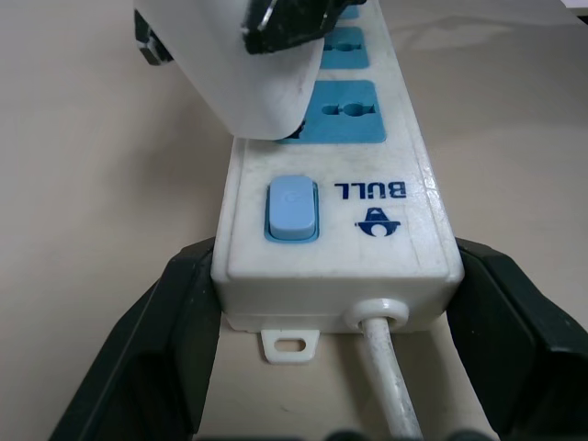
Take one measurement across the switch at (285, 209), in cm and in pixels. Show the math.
True size ≈ 1.2 cm
Edge pixels: (266, 209), (317, 209)
Size in the image = 317 - 266 = 51 px
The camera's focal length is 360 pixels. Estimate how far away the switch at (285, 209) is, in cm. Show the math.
Depth = focal length * true size / size in the image = 360 * 1.2 / 51 = 8.5 cm
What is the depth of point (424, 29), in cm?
21.9
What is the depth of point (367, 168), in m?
0.097
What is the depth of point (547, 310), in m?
0.064
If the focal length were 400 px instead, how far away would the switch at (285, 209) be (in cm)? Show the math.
Depth = focal length * true size / size in the image = 400 * 1.2 / 51 = 9.4 cm
